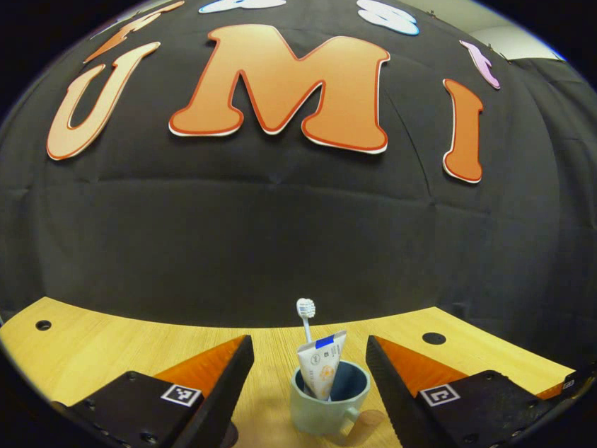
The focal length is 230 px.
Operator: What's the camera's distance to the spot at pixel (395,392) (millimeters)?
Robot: Estimated at 70 mm.
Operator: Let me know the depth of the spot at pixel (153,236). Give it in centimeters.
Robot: I'd estimate 32.6 cm.
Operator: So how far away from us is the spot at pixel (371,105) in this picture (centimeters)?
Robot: The depth is 35.1 cm.
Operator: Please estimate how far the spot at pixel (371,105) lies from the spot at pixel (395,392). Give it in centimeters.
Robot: It comes to 45.4 cm.
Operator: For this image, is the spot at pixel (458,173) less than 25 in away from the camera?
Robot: yep
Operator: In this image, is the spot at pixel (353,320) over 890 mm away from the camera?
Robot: nope
